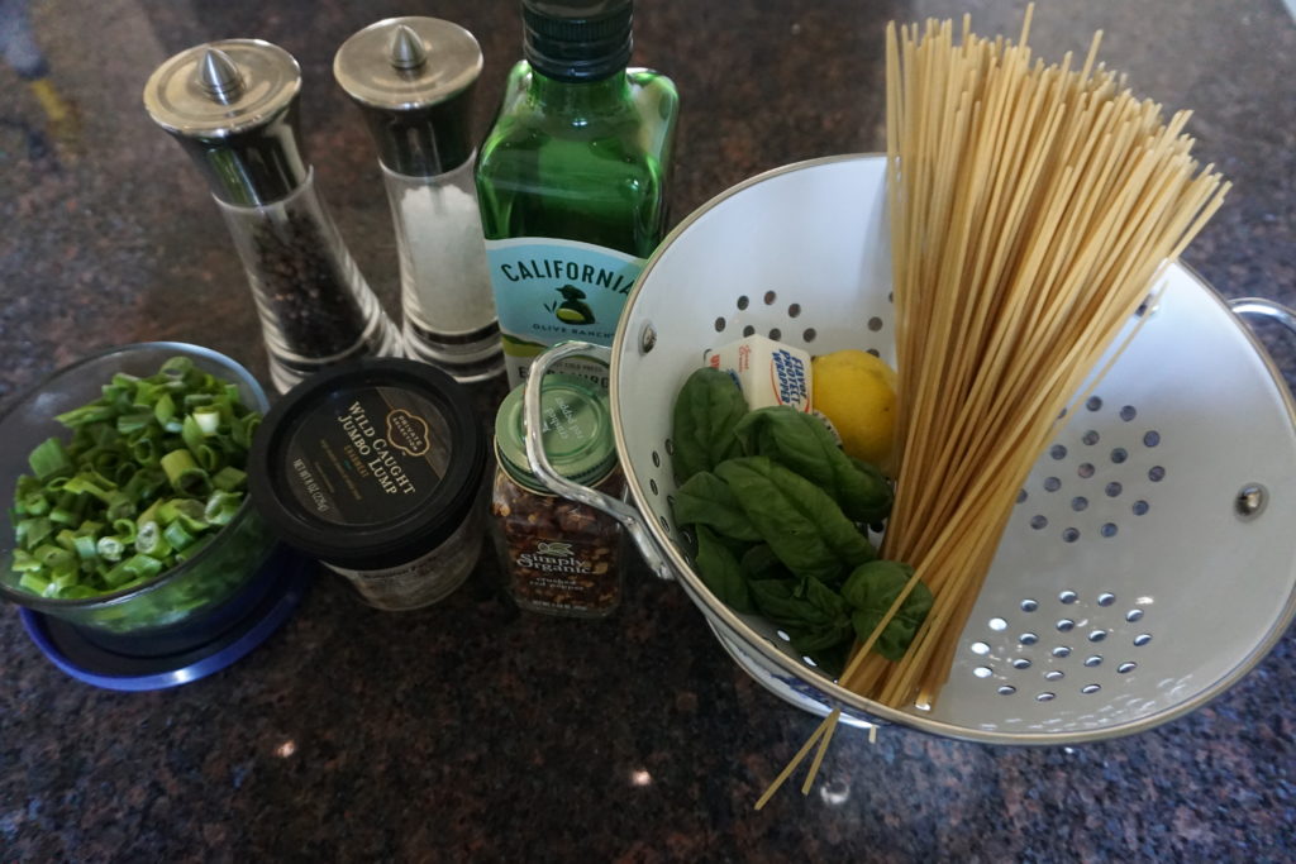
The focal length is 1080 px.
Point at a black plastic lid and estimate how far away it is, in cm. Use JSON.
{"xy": [370, 464], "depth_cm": 39.8}
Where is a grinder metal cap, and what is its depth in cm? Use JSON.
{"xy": [233, 115], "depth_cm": 38.6}
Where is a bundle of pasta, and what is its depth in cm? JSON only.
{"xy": [1009, 289], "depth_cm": 38.7}
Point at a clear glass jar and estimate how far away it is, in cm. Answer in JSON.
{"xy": [549, 523], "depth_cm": 37.9}
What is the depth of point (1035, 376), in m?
0.387
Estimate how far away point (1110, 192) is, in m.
0.360
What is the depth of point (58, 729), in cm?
40.4
